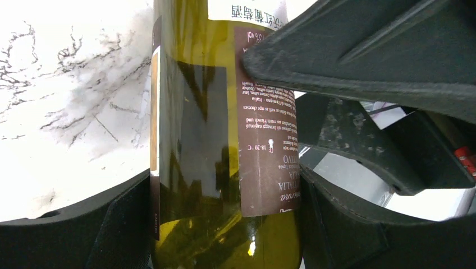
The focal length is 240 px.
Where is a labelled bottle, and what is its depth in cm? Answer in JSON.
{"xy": [227, 223], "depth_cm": 8.8}
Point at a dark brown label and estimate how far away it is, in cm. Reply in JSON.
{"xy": [270, 190], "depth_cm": 9.4}
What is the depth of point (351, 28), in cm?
8.6
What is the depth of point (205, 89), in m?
0.096
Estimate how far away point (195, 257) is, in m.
0.088
